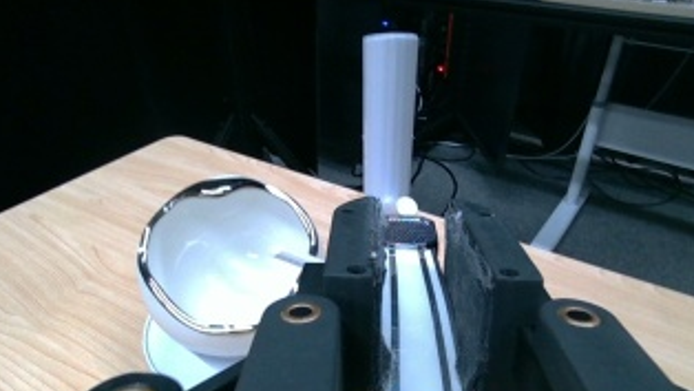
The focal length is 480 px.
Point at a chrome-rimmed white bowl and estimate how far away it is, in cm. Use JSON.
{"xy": [228, 239], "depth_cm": 39.2}
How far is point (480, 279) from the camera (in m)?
0.082
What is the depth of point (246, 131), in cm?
153.1
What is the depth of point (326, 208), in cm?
55.1
